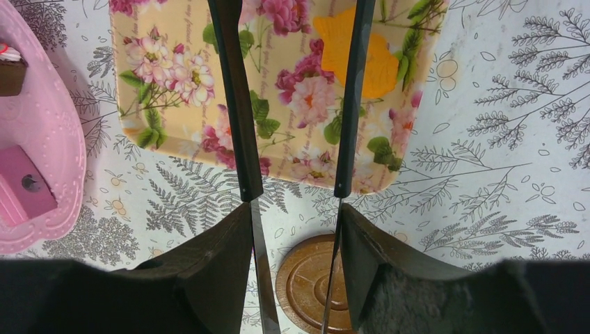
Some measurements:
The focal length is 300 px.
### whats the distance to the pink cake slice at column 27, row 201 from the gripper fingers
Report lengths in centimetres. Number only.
26.4

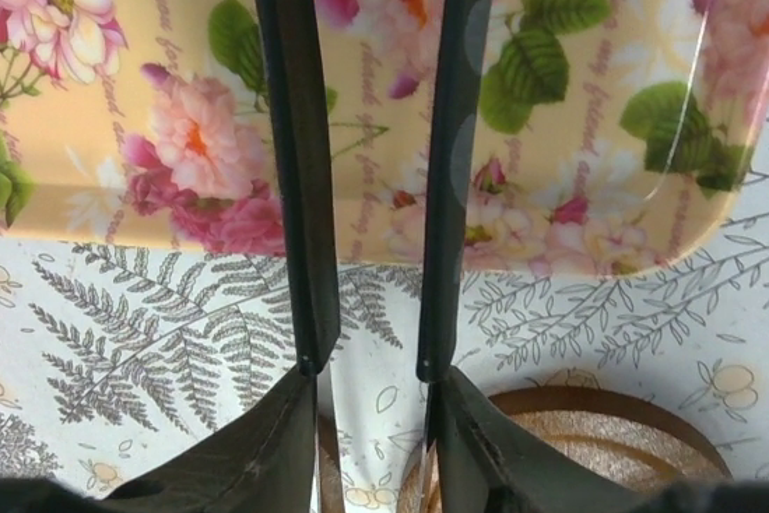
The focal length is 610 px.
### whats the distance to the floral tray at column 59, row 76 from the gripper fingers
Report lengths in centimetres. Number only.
11.2

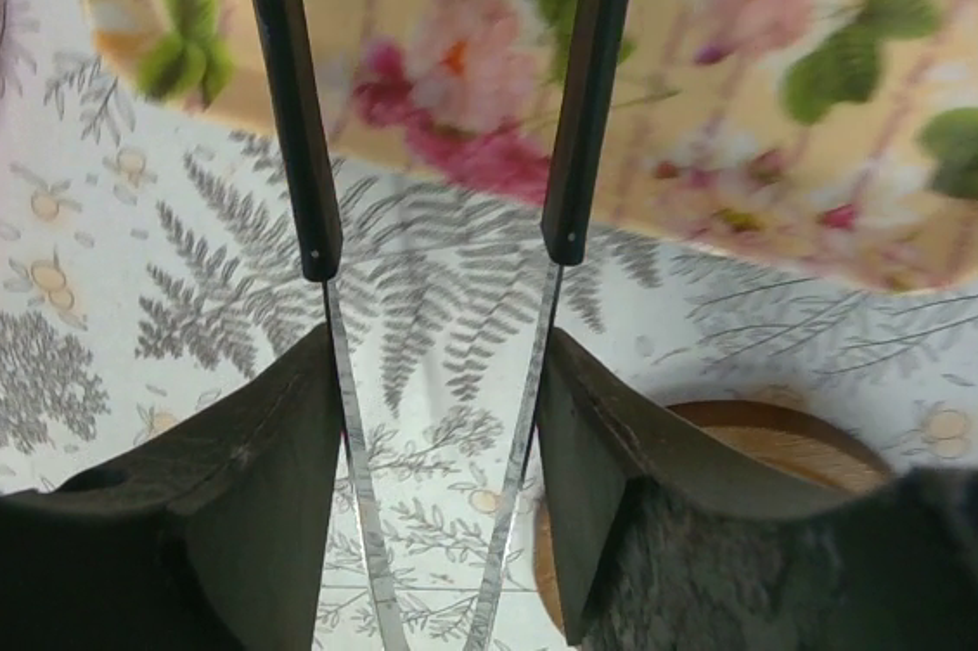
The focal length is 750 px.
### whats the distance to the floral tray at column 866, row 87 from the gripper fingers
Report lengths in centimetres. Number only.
10.6

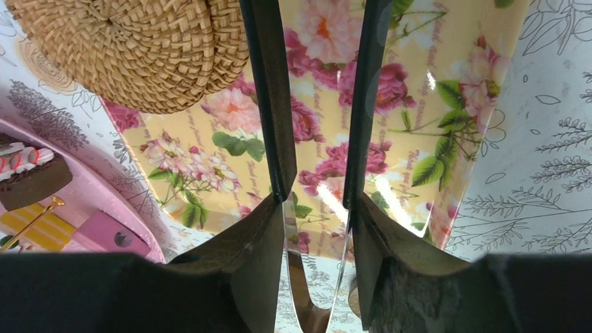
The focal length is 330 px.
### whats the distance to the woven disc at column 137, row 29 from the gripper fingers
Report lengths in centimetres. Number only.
11.5

